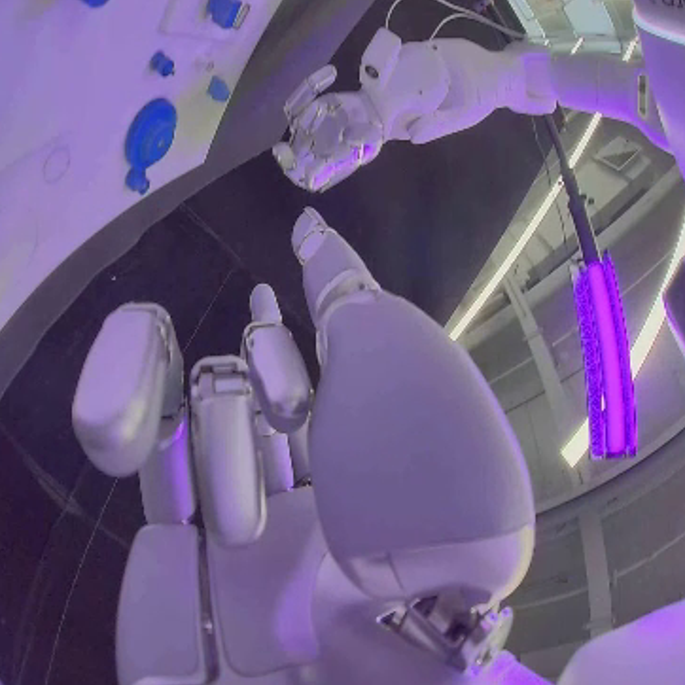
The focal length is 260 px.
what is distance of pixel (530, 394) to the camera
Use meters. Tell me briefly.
2.49 meters.
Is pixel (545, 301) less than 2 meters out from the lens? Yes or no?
No.
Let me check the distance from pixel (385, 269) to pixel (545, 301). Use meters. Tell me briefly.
I get 2.69 meters.
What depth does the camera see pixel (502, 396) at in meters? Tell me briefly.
Roughly 2.70 meters from the viewpoint.
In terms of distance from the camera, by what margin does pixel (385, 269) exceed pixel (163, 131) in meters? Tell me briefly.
The gap is 1.01 meters.
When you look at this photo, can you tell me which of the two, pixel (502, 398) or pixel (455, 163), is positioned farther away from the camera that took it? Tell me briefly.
Pixel (502, 398) is more distant.
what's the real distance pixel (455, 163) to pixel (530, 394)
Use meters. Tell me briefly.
I'd say 2.51 meters.
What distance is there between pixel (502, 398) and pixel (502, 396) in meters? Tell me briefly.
Looks like 0.03 meters.
